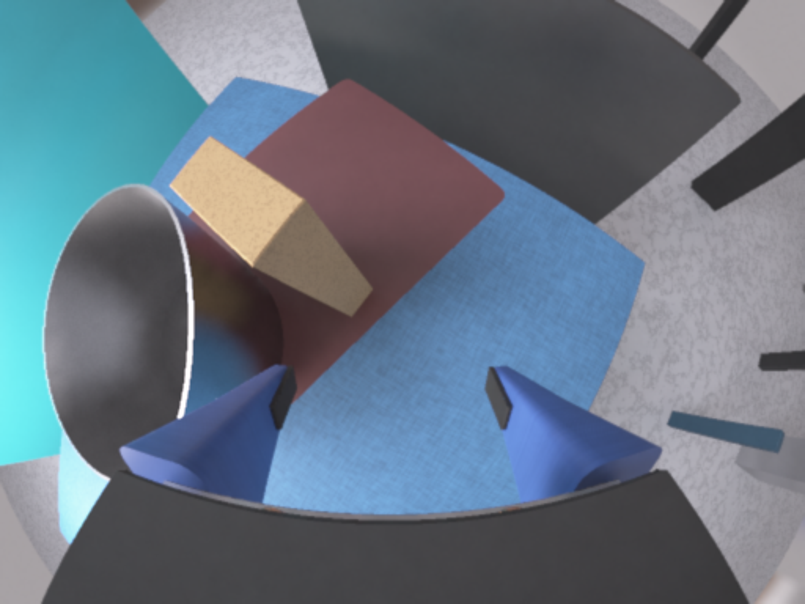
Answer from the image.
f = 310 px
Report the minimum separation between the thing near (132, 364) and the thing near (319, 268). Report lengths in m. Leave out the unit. 0.016
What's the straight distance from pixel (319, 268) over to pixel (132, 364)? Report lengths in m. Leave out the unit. 0.278
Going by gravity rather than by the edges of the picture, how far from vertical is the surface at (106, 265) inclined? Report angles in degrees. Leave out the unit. 7
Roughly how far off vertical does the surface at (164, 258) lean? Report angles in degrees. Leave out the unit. 8
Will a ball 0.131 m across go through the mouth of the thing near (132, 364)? Yes.
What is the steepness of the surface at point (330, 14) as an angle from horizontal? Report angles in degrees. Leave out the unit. 90
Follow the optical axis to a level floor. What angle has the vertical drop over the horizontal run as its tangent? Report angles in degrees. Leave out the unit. 81
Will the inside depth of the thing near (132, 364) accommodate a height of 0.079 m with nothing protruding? Yes.
